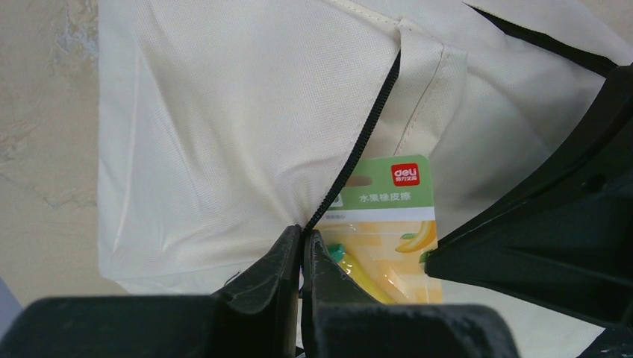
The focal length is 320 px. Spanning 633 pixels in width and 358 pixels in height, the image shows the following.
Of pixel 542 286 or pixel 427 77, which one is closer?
pixel 542 286

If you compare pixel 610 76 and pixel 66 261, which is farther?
pixel 66 261

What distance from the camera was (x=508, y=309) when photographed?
8.76 inches

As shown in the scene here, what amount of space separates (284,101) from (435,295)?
0.452 ft

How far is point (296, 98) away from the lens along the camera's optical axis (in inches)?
7.28

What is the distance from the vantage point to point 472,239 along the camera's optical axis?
150 millimetres

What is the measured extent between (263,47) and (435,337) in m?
0.185

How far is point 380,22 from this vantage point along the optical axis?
0.174m

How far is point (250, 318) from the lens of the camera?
0.042 metres

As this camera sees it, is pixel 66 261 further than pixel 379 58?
Yes

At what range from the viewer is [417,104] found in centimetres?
17.9

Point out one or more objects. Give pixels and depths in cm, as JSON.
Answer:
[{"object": "fruit-eraser pack", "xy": [384, 224], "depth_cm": 17.1}, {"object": "zipper", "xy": [357, 142], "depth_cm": 17.0}]

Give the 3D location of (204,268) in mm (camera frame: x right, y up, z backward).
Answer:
(-83, -63, -228)

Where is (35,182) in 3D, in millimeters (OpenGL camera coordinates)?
(-284, -2, -317)

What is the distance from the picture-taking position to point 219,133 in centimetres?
20.2

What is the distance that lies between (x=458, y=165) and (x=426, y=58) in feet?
0.238

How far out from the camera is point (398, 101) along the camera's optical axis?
0.587 ft

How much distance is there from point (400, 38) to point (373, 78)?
0.083 ft
